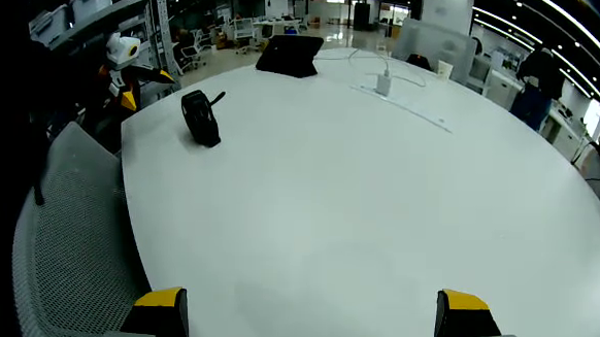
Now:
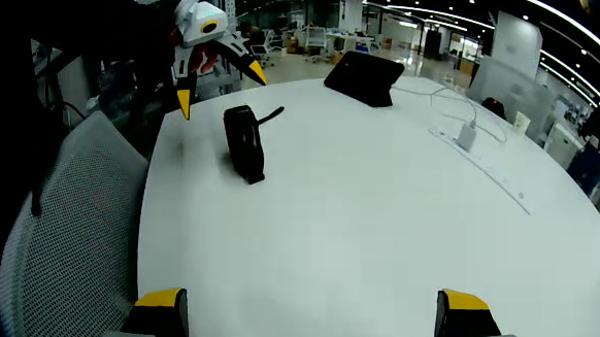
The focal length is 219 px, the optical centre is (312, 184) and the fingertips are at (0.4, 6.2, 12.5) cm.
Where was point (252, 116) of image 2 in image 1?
[204, 97]
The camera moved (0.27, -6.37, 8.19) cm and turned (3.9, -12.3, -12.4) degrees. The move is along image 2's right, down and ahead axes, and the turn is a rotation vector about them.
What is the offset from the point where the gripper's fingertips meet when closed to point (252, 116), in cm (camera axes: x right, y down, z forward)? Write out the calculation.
Same point in image 1: (204, 97)
Lens distortion: too large to triangulate
Depth ≈ 28.4 cm
Right of the camera ≈ -8.3 cm
Down from the camera ≈ -9.3 cm
Offset = (right, down, depth) − fingertips = (-8.3, -9.3, 28.4) − (0.4, 6.2, 12.5) = (-8.7, -15.5, 15.9) cm
Between the fingers? no
